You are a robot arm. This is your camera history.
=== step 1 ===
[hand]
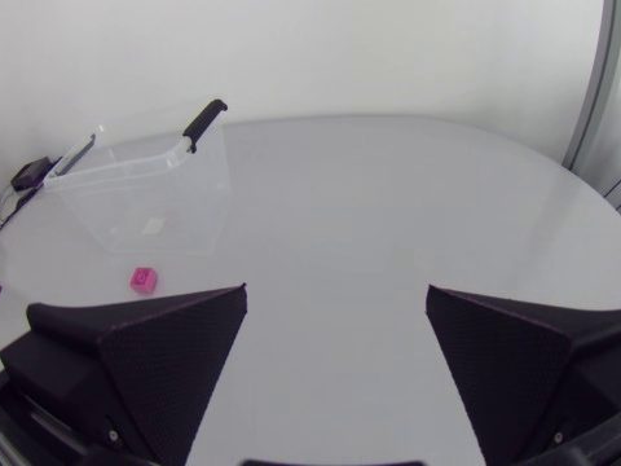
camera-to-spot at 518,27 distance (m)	0.445
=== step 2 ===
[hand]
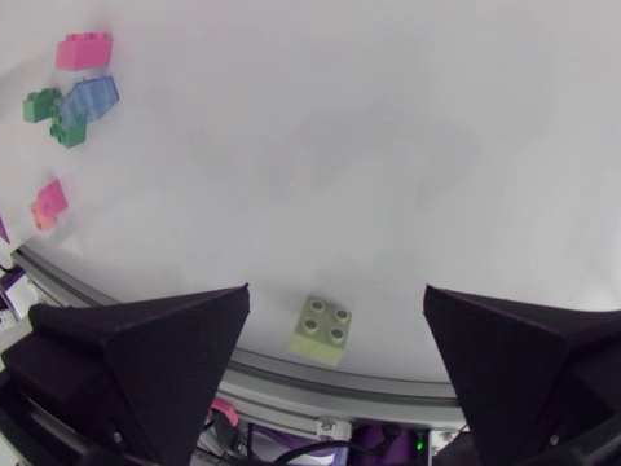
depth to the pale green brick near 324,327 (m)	0.168
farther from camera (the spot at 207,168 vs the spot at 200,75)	spot at 207,168
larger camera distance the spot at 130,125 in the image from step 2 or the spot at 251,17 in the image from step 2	spot at 130,125 in the image from step 2
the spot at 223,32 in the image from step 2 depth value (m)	0.116
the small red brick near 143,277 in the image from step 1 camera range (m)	0.368
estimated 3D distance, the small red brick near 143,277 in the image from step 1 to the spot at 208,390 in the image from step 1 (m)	0.358
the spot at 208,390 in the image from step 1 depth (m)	0.077
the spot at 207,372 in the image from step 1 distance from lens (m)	0.077
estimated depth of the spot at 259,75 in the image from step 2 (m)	0.124
